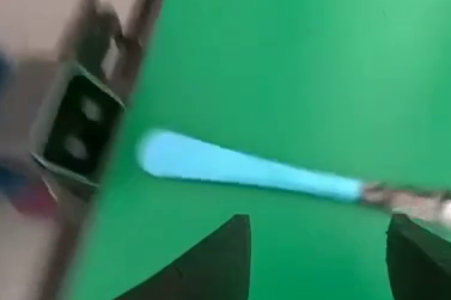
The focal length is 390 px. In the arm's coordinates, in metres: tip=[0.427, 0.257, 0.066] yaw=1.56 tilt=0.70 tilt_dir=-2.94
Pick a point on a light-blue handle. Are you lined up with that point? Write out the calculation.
Light-blue handle: at (177, 157)
Where the gripper would land if lowered vertically: (328, 246)
Gap right in the image ≈ -0.070 m
Gap up in the image ≈ 0.042 m
Image right, in the arm's axes = (cos(yaw), sin(yaw)) = (cos(1.56), sin(1.56)) = (0.011, 1.000)
Image up, in the arm's axes = (-sin(yaw), cos(yaw)) = (-1.000, 0.011)
Move = gap right × image right + gap up × image up = -0.070 × (0.011, 1.000) + 0.042 × (-1.000, 0.011) = (-0.043, -0.070) m
Goal = tip + move = (0.427, 0.257) + (-0.043, -0.070) = (0.384, 0.187) m
Length of the move = √((-0.043)² + (-0.070)²) = 0.082 m
Lined up (within 0.02 m)? 0.082 ≥ 0.02, so no
